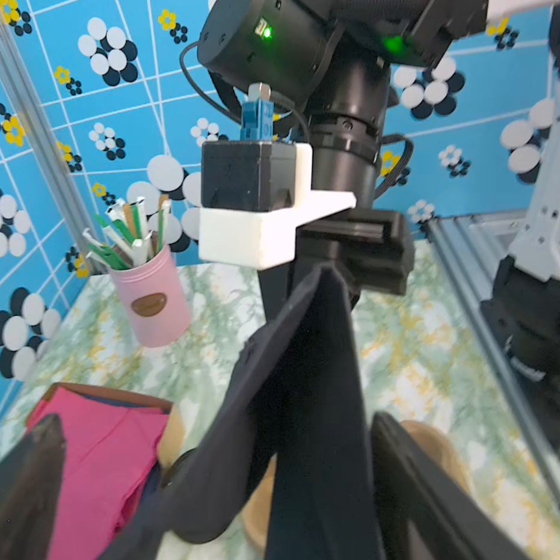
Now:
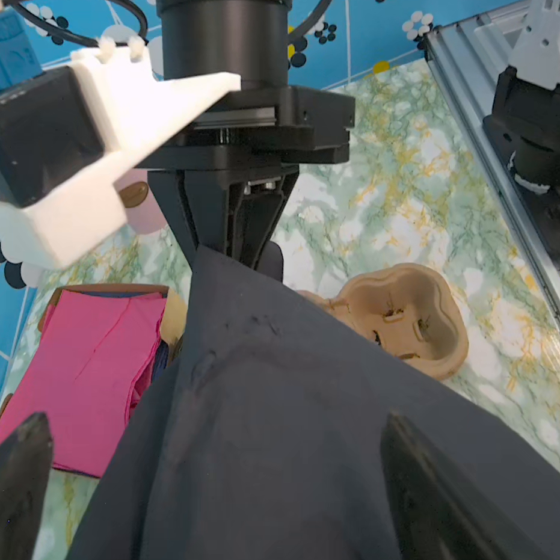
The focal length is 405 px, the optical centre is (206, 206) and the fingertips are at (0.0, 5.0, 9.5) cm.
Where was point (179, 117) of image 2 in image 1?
[321, 210]
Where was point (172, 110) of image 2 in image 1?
[316, 205]
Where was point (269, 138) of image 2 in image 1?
[359, 252]
